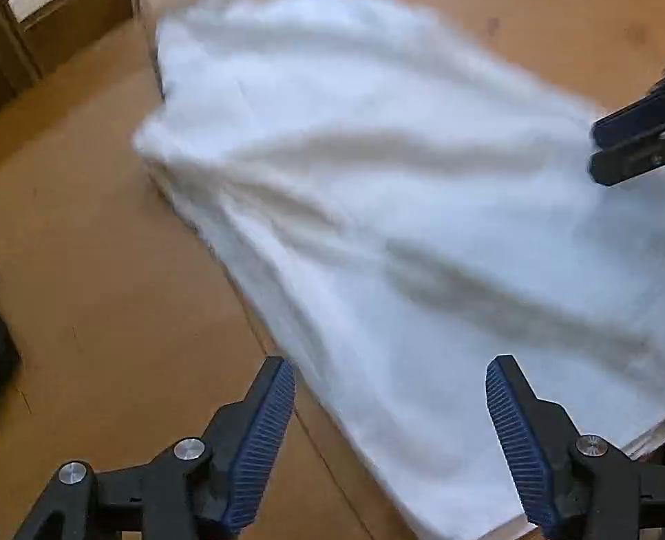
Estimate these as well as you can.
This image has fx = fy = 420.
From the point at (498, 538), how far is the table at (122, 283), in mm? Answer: 249 mm
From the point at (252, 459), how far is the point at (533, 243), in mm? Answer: 168 mm
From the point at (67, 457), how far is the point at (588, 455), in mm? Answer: 256 mm
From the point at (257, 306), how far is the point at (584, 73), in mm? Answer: 302 mm
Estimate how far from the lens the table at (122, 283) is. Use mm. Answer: 247 mm
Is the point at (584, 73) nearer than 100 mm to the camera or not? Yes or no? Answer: no
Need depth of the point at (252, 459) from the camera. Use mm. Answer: 85 mm
